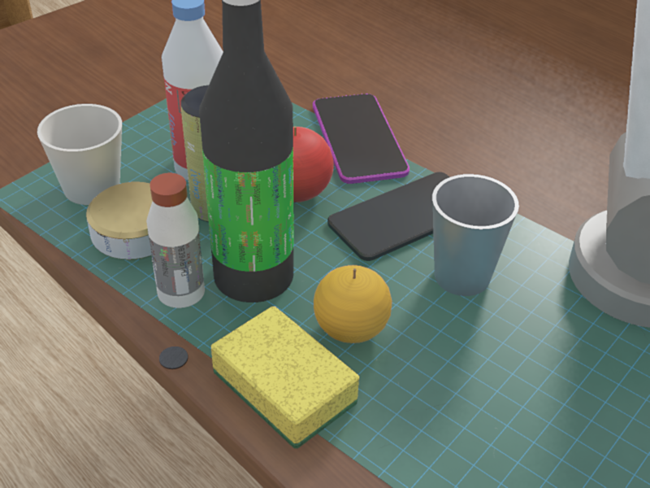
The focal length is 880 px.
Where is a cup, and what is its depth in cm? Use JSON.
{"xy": [87, 163], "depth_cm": 86.7}
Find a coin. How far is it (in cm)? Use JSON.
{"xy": [173, 358], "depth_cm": 76.0}
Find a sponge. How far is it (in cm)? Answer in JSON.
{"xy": [285, 376], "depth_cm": 70.5}
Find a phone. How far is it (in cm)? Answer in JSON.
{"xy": [388, 219], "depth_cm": 89.3}
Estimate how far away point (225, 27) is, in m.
0.658
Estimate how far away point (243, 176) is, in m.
0.715
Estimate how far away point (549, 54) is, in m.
1.162
